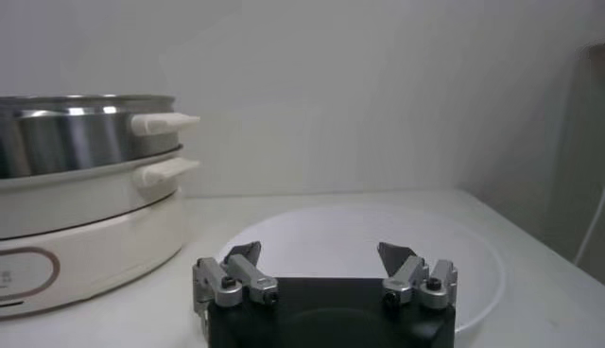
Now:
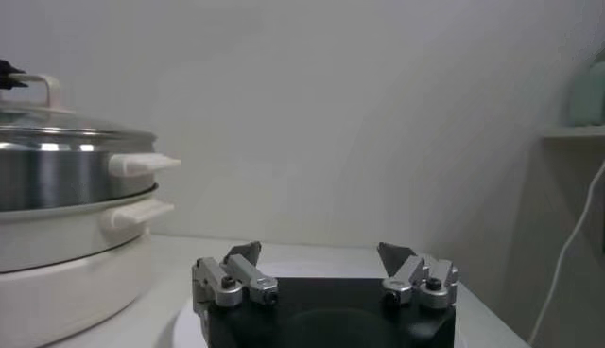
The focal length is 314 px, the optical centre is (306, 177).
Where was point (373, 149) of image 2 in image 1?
[396, 89]
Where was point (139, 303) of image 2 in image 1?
[182, 254]
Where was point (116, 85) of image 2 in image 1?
[134, 57]
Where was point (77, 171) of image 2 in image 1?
[105, 133]
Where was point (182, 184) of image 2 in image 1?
[210, 147]
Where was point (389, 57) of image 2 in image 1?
out of view
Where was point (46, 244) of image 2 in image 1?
[90, 202]
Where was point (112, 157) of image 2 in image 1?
[134, 117]
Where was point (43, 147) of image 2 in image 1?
[70, 112]
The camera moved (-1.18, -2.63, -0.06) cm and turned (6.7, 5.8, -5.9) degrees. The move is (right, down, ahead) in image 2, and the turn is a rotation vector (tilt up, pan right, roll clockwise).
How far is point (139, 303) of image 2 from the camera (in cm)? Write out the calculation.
In image 1: (182, 254)
Lens distortion: small
Corrected for the turn = (182, 254) rotated by (-6.7, -5.8, 5.9) degrees = (128, 283)
Parallax in y = 283 - 303 = -20 px
Pixels from centre = 283 - 177 = 106 px
Depth = (focal length × move down - pixels from centre × move ahead) / parallax = (314 × (-2.63) - 106 × (-0.06)) / (-20) = (-825.82 - (-6.36)) / (-20) = -819.46 / (-20) = 41.0 cm
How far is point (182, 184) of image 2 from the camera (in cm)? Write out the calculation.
In image 1: (210, 147)
Lens distortion: small
Corrected for the turn = (210, 147) rotated by (-6.7, -5.8, 5.9) degrees = (177, 172)
Parallax in y = 172 - 184 = -12 px
Pixels from centre = 172 - 177 = -5 px
Depth = (focal length × move down - pixels from centre × move ahead) / parallax = (314 × (-2.63) - (-5) × (-0.06)) / (-12) = (-825.82 - 0.3) / (-12) = -826.12 / (-12) = 68.8 cm
